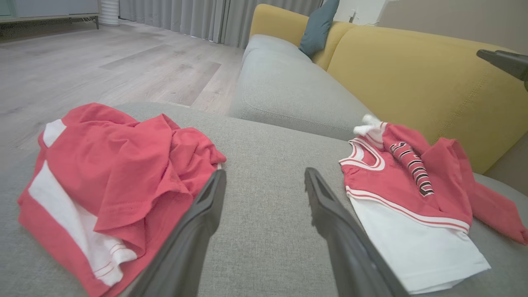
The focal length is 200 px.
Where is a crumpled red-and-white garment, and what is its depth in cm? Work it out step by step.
Pixel: (107, 173)
Edge pixels: (52, 255), (155, 116)
Size in the image = sqrt((155 - 52)**2 + (255 - 116)**2) = 173 px
Actual size ~ 16.0 cm
Depth = focal length * actual size / size in the image = 200 * 16.0 / 173 = 18.5 cm
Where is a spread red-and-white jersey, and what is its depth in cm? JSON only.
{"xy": [396, 186], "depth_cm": 30.1}
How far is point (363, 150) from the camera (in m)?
0.42
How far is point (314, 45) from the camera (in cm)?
165.4
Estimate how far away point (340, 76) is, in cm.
125.9
